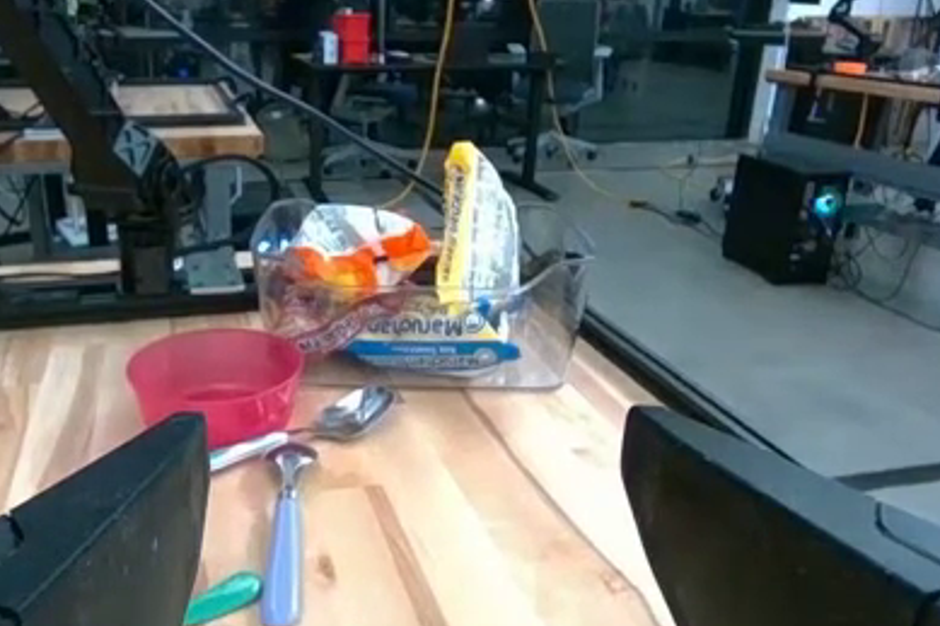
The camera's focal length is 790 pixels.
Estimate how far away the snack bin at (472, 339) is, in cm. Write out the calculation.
True size ≈ 25.2 cm
Edge pixels: (258, 292), (584, 298)
Size in pixels = √((584 − 258)² + (298 − 292)²) = 326 px
Distance from the camera = focal length × true size / size in pixels = 790 × 25.2 / 326 = 61.1 cm
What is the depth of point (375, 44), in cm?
372.1
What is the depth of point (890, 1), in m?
3.439
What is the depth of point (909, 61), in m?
2.962
